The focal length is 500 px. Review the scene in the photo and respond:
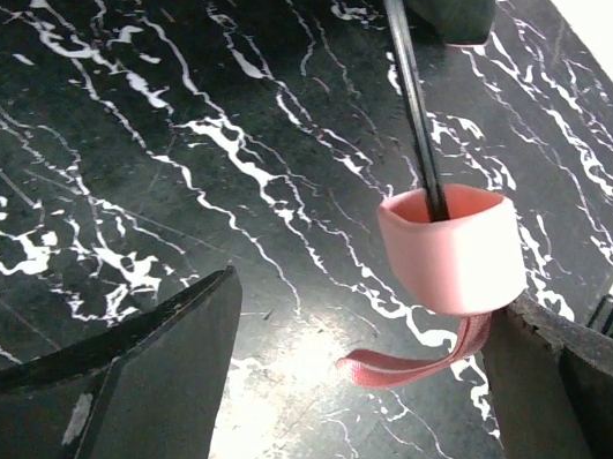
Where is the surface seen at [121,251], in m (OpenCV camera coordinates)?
(-0.104, 0.013, 0.298)

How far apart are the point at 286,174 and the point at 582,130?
32.5 cm

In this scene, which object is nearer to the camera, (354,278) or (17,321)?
(17,321)

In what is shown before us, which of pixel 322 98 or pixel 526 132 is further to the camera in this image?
pixel 526 132

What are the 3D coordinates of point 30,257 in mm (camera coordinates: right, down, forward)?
(-146, 15, 281)

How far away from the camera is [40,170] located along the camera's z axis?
294mm

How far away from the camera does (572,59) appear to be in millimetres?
496

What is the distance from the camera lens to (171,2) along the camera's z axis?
347mm

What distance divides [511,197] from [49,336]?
1.160 ft

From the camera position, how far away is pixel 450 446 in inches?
13.42

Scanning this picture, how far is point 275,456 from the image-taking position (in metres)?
0.30

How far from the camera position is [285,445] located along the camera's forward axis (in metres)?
0.30

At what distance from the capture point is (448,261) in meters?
0.10

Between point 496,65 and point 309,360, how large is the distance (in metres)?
0.32

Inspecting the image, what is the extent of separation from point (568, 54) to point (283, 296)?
1.337 feet

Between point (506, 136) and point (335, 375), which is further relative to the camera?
point (506, 136)

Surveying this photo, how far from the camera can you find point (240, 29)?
36.1 cm
